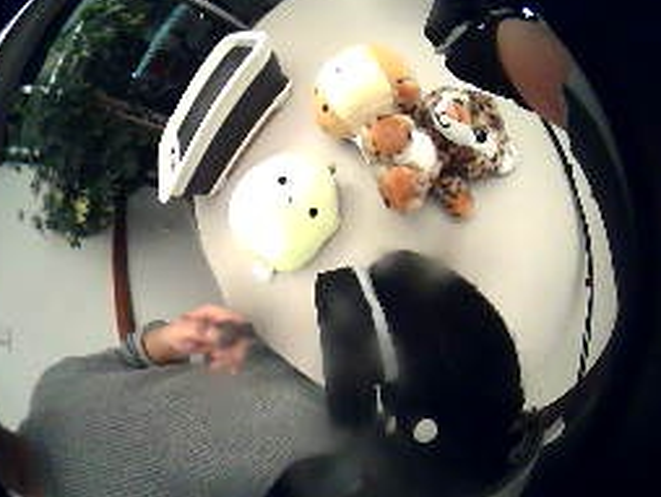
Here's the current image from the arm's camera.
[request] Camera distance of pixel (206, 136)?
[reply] 26.0 cm
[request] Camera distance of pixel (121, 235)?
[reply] 94.9 cm
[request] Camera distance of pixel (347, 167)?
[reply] 26.3 cm
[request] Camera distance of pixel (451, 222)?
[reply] 19.8 cm
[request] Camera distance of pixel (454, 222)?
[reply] 19.7 cm
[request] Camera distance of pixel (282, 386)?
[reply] 25.4 cm
